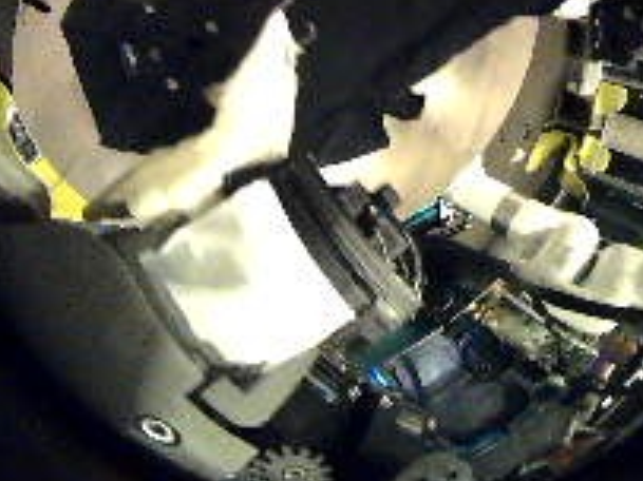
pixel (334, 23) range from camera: 14.7 cm.
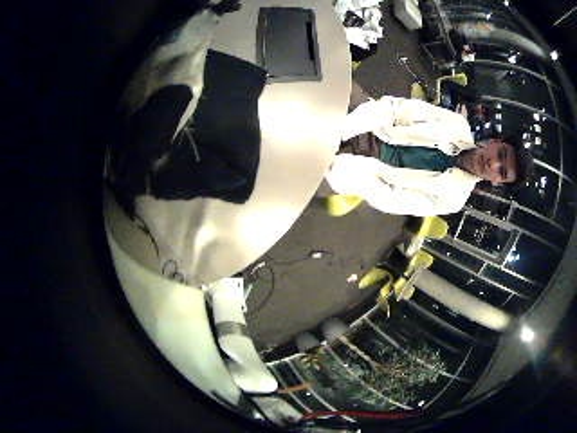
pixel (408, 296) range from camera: 243.4 cm.
